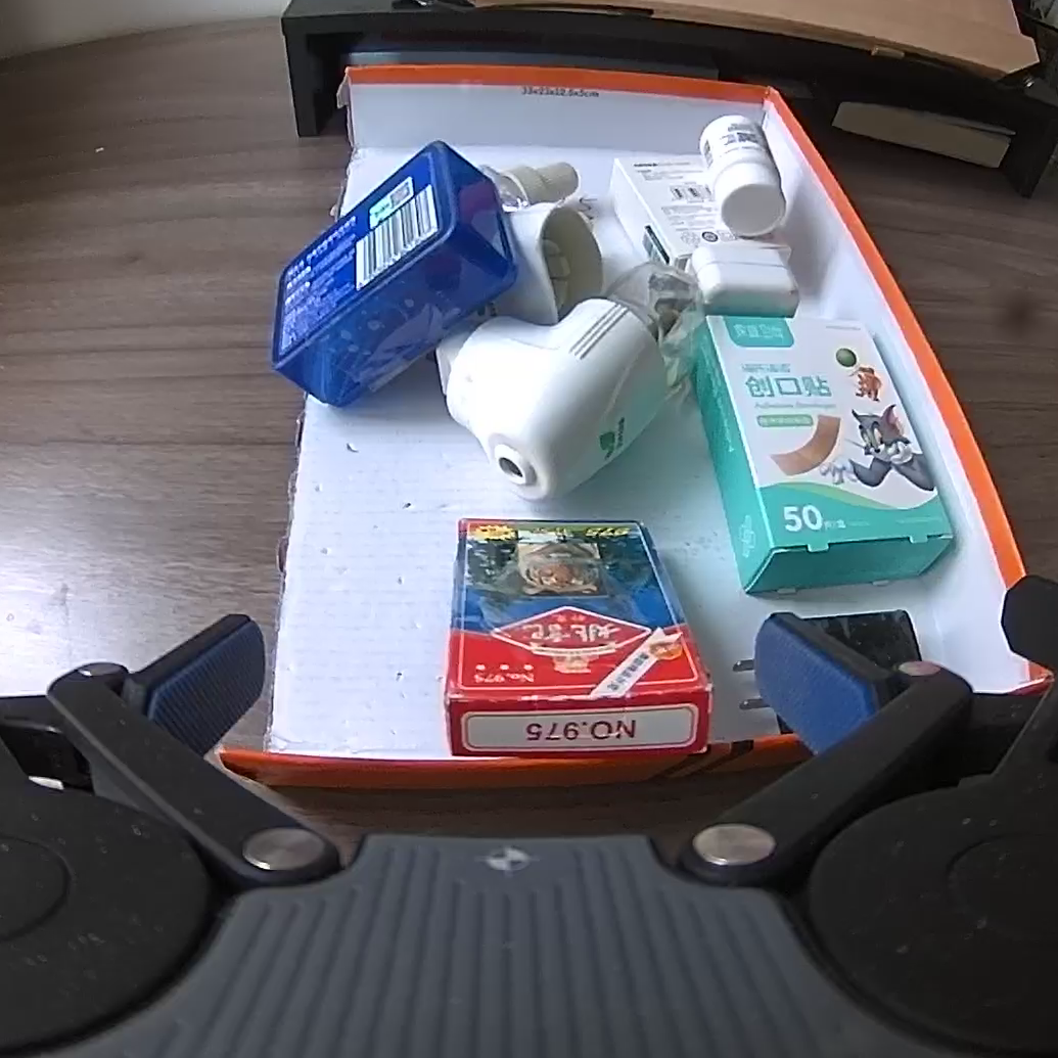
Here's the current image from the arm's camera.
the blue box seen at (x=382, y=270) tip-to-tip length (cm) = 10
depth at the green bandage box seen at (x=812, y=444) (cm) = 24
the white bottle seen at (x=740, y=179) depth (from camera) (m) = 0.29
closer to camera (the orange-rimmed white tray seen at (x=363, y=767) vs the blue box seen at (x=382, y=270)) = orange-rimmed white tray
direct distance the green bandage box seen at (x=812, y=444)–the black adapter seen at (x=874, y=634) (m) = 0.07
